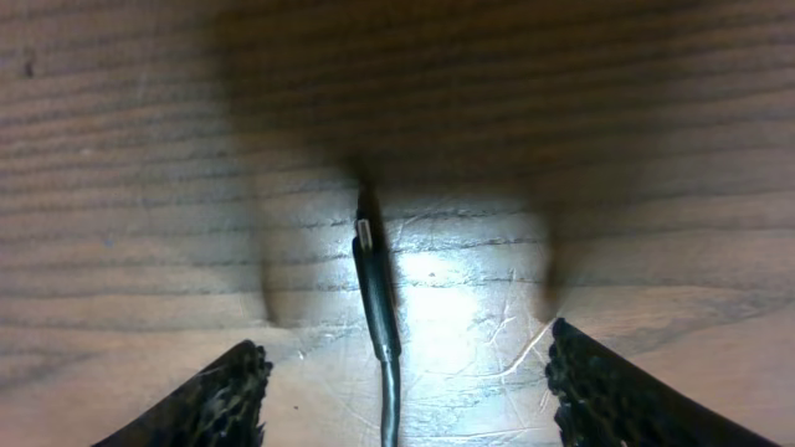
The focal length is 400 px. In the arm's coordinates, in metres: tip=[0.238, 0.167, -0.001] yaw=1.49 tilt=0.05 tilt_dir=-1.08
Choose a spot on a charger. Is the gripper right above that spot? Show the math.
Charger: at (375, 298)
Where the gripper would land: (394, 344)
Offset right in the image: about -0.005 m
Offset up in the image: about 0.015 m
Image right, in the arm's axes = (cos(yaw), sin(yaw)) = (cos(1.49), sin(1.49)) = (0.081, 0.997)
Image up, in the arm's axes = (-sin(yaw), cos(yaw)) = (-0.997, 0.081)
Move = offset right * image right + offset up * image up = -0.005 * (0.081, 0.997) + 0.015 * (-0.997, 0.081) = (-0.015, -0.004) m
Goal = tip + move = (0.238, 0.167) + (-0.015, -0.004) = (0.223, 0.163) m
Distance to move = sqrt((-0.015)^2 + (-0.004)^2) = 0.016 m
Lined up (within 0.02 m)? 0.016 < 0.02, so yes
